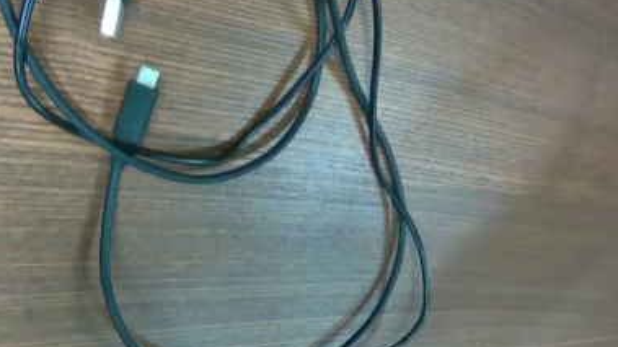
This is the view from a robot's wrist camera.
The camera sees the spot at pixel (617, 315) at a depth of 50 cm.
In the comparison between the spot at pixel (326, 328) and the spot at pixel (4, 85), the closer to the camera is the spot at pixel (4, 85).
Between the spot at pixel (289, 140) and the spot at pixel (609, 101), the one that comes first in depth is the spot at pixel (289, 140).
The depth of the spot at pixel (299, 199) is 26 cm.
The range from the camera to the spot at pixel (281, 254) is 26 cm.
